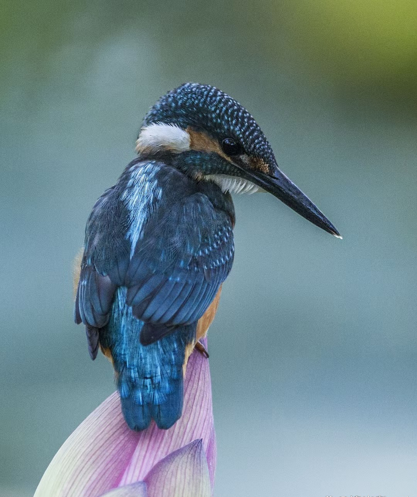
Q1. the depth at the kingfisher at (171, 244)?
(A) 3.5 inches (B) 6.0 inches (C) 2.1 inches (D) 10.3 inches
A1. (D) 10.3 inches

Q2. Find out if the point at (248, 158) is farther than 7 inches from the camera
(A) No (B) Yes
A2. (B) Yes

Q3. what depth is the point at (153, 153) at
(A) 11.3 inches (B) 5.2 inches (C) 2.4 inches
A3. (A) 11.3 inches

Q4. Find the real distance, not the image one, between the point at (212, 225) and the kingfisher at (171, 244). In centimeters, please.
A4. 2.1 centimeters

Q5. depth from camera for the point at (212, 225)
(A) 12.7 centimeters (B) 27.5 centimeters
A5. (B) 27.5 centimeters

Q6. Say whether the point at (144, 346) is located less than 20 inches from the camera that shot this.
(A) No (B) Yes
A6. (B) Yes

